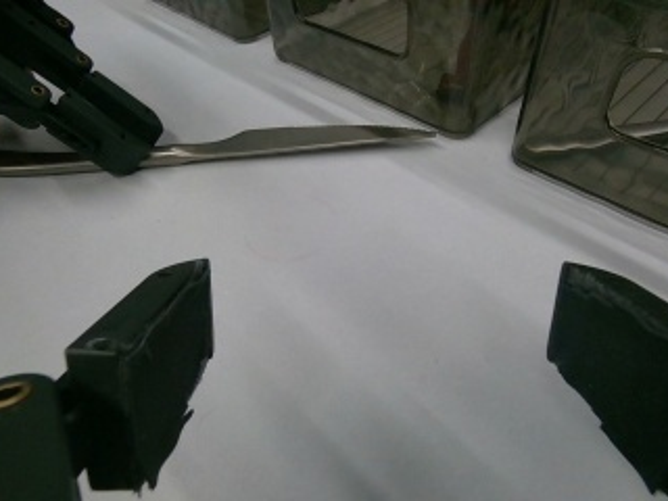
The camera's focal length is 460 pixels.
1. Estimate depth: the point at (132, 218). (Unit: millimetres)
Approximately 203 millimetres.
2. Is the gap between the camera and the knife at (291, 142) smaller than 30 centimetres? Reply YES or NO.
YES.
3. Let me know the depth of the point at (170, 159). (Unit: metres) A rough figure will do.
Approximately 0.22 metres.
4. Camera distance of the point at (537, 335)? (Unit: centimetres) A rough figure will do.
Approximately 15 centimetres.
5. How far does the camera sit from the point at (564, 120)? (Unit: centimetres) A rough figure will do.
Approximately 18 centimetres.
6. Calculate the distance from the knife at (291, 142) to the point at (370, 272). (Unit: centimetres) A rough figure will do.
Approximately 9 centimetres.
